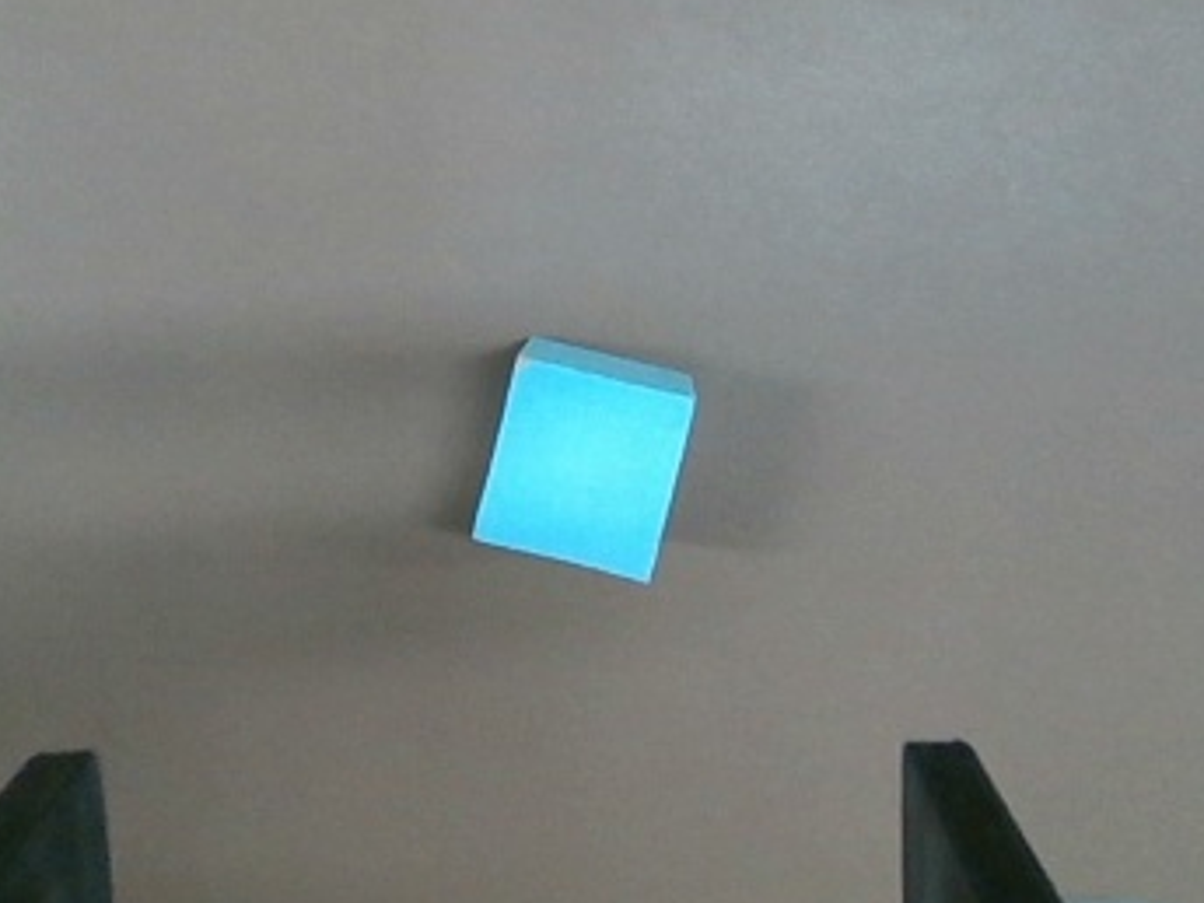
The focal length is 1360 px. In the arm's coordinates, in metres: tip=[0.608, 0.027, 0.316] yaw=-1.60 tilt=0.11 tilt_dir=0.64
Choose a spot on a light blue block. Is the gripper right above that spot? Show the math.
Light blue block: at (582, 474)
Spot straight below the gripper: (609, 434)
Gap right in the image ≈ -0.009 m
Gap up in the image ≈ -0.012 m
Image right, in the arm's axes = (cos(yaw), sin(yaw)) = (cos(-1.60), sin(-1.60)) = (-0.029, -1.000)
Image up, in the arm's axes = (-sin(yaw), cos(yaw)) = (1.000, -0.029)
Move = gap right * image right + gap up * image up = -0.009 * (-0.029, -1.000) + (-0.012) * (1.000, -0.029) = (-0.012, 0.009) m
New position = tip + move = (0.608, 0.027) + (-0.012, 0.009) = (0.596, 0.036) m
Length of the move = sqrt((-0.012)^2 + 0.009^2) = 0.015 m
Lined up (within 0.02 m)? 0.015 < 0.02, so yes
